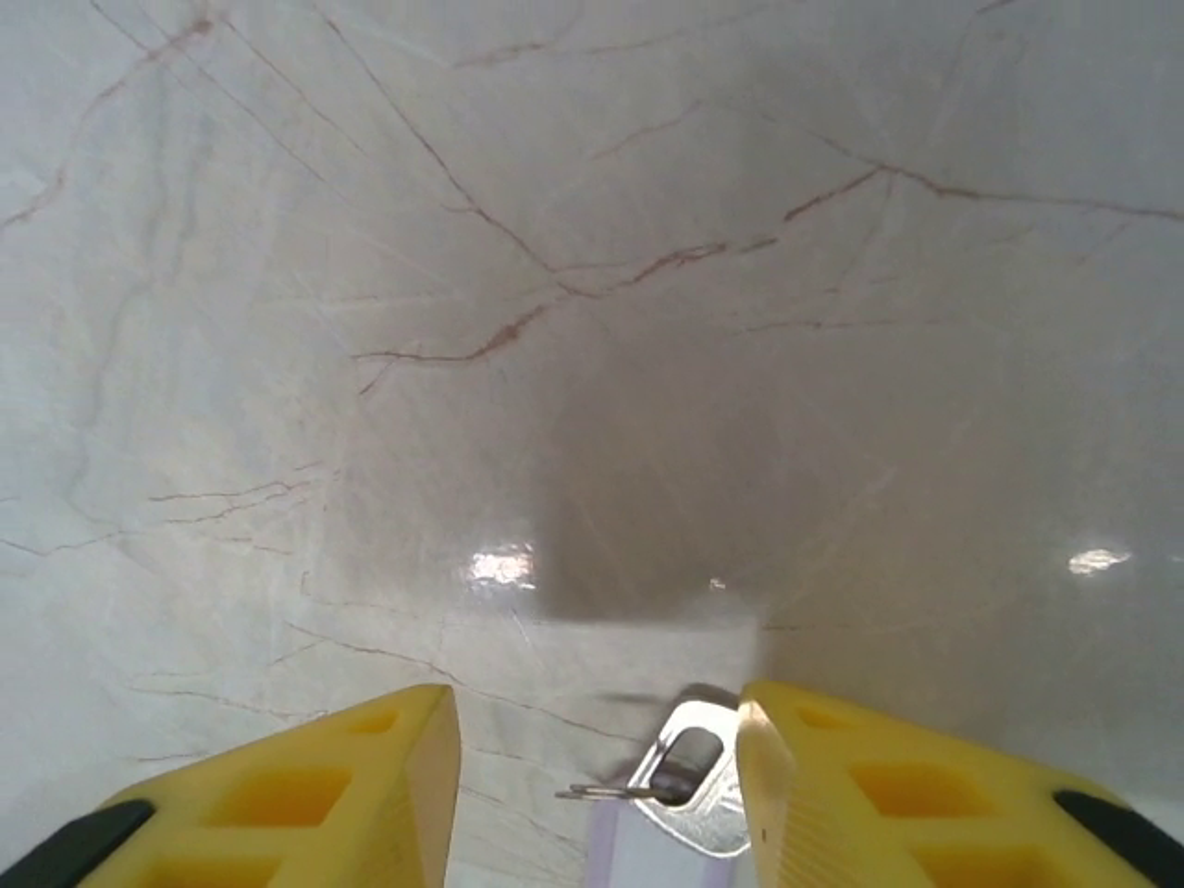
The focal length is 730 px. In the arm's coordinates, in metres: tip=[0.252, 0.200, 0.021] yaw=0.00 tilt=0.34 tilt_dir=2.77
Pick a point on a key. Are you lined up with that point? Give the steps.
Key: pixel (692, 800)
Going straight down, the gripper lands at: (619, 668)
Error right in the image ≈ 0.011 m
Error up in the image ≈ -0.022 m
Image right, in the arm's axes = (cos(yaw), sin(yaw)) = (cos(0.00), sin(0.00)) = (1.000, 0.000)
Image up, in the arm's axes = (-sin(yaw), cos(yaw)) = (0.000, 1.000)
Move = error right × image right + error up × image up = 0.011 × (1.000, 0.000) + (-0.022) × (0.000, 1.000) = (0.011, -0.022) m
Goal = tip + move = (0.252, 0.200) + (0.011, -0.022) = (0.263, 0.178) m
Length of the move = √(0.011² + (-0.022)²) = 0.025 m
Lined up (within 0.02 m)? 0.025 ≥ 0.02, so no
